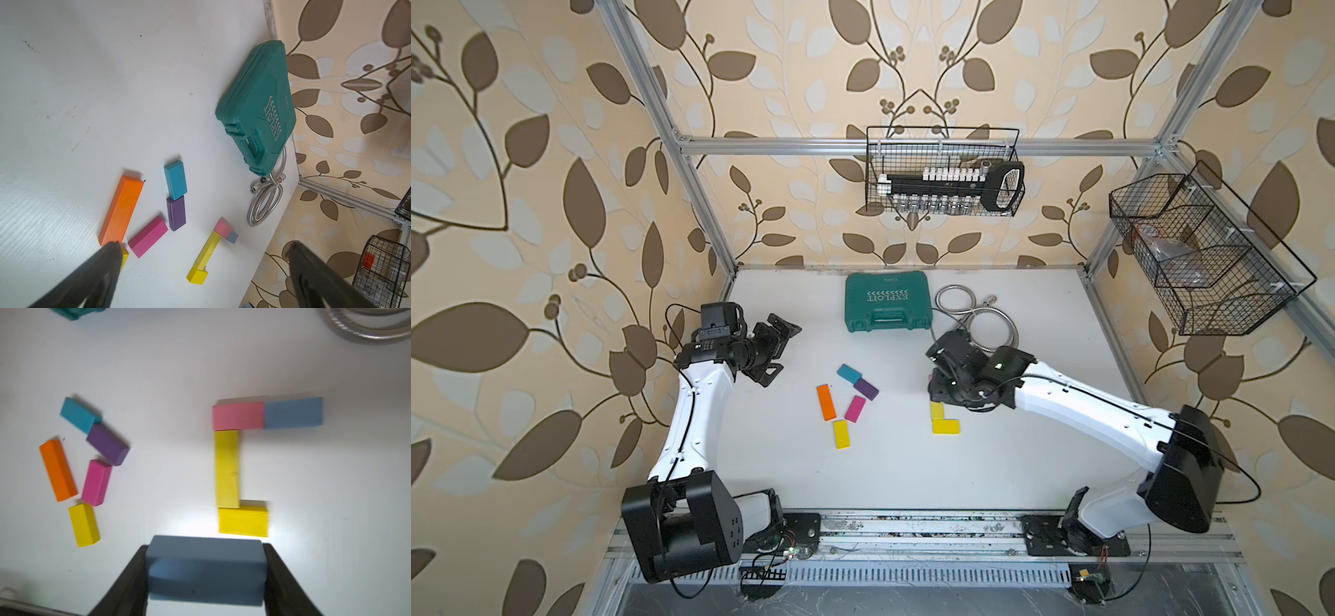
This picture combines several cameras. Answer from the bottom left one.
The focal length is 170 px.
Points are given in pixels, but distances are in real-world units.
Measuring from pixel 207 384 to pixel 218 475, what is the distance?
11.1 centimetres

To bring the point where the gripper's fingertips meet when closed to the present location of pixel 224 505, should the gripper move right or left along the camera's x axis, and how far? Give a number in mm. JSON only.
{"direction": "right", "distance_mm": 26}

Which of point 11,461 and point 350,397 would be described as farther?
point 11,461

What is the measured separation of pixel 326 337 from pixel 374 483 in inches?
6.32

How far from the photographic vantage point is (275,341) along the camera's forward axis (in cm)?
20.8

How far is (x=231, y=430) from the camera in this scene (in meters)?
0.213

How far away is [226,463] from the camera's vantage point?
216mm

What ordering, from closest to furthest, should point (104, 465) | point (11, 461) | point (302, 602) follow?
point (302, 602) → point (104, 465) → point (11, 461)

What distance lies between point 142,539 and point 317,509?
23.5 centimetres

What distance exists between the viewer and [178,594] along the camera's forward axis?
8.5 cm

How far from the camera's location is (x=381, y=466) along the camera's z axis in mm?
194

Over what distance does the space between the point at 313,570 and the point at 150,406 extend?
28.6 centimetres

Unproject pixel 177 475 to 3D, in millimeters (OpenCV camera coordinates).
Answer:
(-39, 16, 239)

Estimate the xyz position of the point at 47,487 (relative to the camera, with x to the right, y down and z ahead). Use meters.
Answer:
(-0.269, 0.041, 0.284)

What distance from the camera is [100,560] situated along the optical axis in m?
0.269

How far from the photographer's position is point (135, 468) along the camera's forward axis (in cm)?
25.1

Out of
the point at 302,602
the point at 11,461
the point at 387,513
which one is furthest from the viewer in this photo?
the point at 11,461

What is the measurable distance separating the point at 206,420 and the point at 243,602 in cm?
18.5

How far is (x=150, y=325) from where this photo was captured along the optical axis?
237 millimetres

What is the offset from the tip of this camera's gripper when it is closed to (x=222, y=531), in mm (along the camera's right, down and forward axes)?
(23, 32, 123)

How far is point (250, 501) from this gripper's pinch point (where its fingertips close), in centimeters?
14.1

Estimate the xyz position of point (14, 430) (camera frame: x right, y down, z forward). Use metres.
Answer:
(-0.338, -0.053, 0.293)

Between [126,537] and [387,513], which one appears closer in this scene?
[387,513]

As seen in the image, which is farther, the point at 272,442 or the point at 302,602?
the point at 272,442

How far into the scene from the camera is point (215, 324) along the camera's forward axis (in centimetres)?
22.1

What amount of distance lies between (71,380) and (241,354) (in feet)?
0.859

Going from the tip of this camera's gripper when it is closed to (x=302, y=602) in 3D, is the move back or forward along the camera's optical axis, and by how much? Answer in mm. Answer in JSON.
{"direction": "back", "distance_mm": 32}
